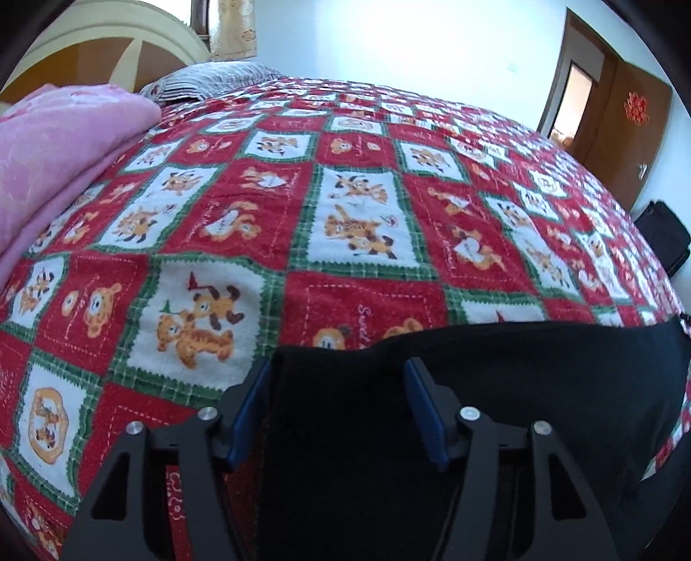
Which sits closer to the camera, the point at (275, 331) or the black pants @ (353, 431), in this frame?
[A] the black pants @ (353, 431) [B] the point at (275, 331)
A
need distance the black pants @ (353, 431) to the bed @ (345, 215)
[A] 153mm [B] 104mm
A
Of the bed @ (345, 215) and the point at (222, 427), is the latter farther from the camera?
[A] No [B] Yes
A
